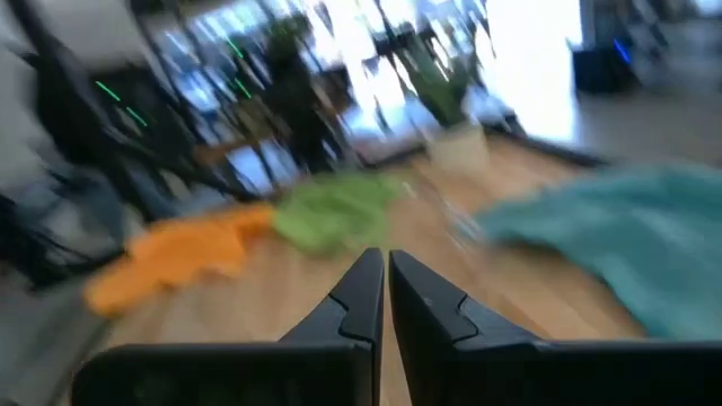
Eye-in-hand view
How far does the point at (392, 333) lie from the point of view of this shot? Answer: 35.9 cm.
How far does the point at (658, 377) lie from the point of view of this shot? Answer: 3.6 cm.
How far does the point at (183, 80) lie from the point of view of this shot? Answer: 275.9 cm.
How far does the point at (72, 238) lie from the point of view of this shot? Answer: 80.5 cm.
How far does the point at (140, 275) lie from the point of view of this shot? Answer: 61.3 cm.
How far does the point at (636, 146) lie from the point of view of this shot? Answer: 221.7 cm.
